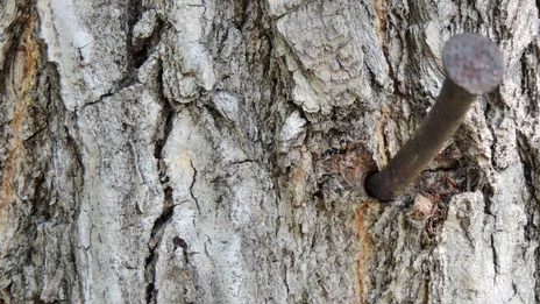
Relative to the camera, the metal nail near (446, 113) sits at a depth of 14.8 centimetres.
